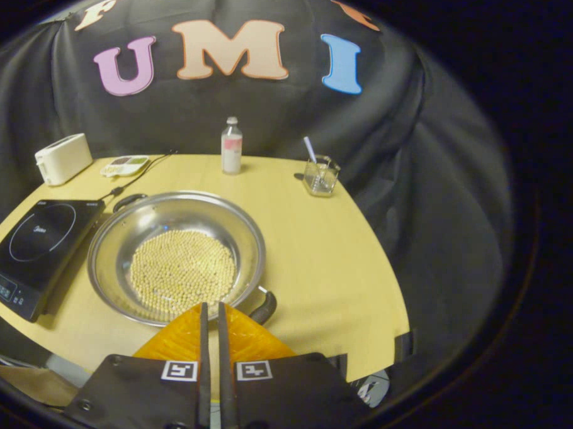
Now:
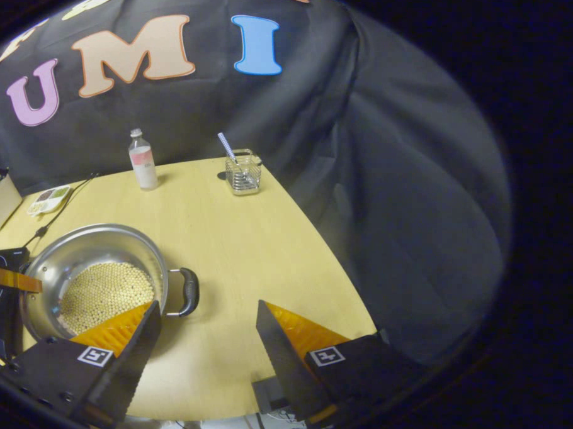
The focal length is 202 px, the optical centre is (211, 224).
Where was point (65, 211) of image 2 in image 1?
[143, 177]
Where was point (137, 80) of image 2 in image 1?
[234, 74]
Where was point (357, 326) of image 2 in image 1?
[396, 324]
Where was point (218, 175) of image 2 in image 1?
[294, 175]
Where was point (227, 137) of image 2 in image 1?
[310, 142]
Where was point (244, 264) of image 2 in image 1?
[317, 253]
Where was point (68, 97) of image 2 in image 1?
[163, 76]
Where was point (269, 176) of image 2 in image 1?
[340, 185]
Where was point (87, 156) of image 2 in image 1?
[171, 134]
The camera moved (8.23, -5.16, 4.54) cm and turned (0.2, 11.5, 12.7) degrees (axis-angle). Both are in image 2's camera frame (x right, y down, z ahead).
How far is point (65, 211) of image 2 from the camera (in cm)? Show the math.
Match in image 1: (143, 177)
Lens distortion: too large to triangulate
Estimated depth ≈ 52.7 cm
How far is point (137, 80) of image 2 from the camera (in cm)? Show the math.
Match in image 1: (234, 74)
Lens distortion: too large to triangulate
Estimated depth ≈ 44.3 cm
